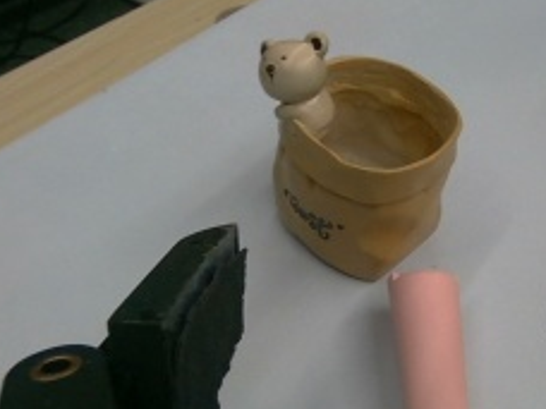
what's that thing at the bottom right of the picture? a pink cylinder
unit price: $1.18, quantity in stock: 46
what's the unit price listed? the unit price is $1.18.
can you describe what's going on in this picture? a tan, sack-shaped pot with a little bear figure on its rim sits on a pale tabletop, and a pink cylinder is nearby. a dark gripper jaw reaches in from the lower left, and there's a light wooden edge at the upper left.
Tell me how far into the scene the point at <25, 369> sits, measured from the camera. Measure in cm. Reply in plain English. I'd say 7.0 cm.
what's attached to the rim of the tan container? a small bear figure
